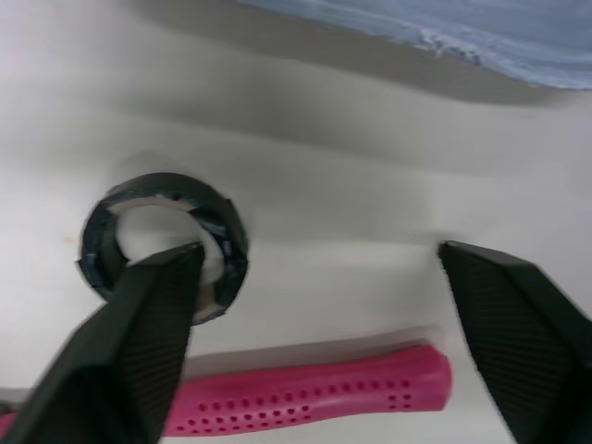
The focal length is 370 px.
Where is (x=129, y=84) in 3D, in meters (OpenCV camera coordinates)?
(-0.039, -0.033, 0.085)

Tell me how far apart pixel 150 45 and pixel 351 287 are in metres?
0.09

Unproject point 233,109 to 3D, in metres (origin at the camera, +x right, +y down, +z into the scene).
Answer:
(-0.015, -0.028, 0.088)

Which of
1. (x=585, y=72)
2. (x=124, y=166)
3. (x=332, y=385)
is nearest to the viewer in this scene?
(x=585, y=72)

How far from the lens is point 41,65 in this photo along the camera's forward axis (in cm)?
8.4

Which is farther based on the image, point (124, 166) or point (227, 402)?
point (227, 402)

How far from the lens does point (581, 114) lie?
8.7 centimetres

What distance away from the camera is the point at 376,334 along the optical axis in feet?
0.41

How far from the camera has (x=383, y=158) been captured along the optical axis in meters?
0.09

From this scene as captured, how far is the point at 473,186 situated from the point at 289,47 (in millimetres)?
60

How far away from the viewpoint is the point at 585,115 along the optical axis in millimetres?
87

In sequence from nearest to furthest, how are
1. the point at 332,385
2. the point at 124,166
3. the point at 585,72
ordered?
the point at 585,72 < the point at 124,166 < the point at 332,385

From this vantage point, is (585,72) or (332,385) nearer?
(585,72)

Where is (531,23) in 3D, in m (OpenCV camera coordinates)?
(0.048, -0.041, 0.073)

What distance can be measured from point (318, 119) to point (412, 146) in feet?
0.08

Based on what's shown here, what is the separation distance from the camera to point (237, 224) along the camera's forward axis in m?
0.10

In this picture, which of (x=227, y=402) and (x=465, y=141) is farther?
(x=227, y=402)

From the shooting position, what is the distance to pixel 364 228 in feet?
0.34

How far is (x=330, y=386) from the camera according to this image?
0.12 meters

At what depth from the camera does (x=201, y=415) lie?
0.12 metres

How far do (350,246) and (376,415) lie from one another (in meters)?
0.08

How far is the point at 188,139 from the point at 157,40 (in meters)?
0.02
